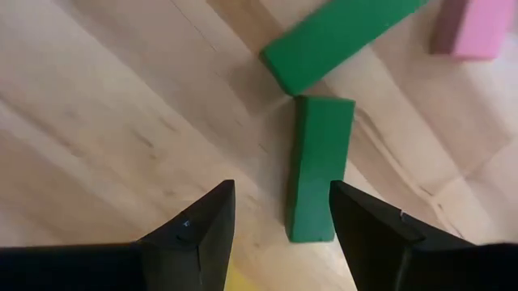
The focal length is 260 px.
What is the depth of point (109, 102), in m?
0.122
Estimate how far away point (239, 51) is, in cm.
12.7
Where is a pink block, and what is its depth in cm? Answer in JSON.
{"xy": [478, 29], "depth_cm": 13.5}
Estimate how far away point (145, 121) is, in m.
0.127
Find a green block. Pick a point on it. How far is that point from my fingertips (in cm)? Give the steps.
Where the fingertips would meet: pixel (290, 190), depth ≈ 10.9 cm
Green block: pixel (314, 165), depth ≈ 13.6 cm
Forward = object depth - fingertip depth = 13.6 - 10.9 = 2.7 cm
Right of the fingertips ≈ 1.5 cm
Down from the fingertips ≈ -0.8 cm
Straight-line distance = √(forward² + right² + down²) = √(2.7² + 1.5² + (-0.8)²) = 3.2 cm
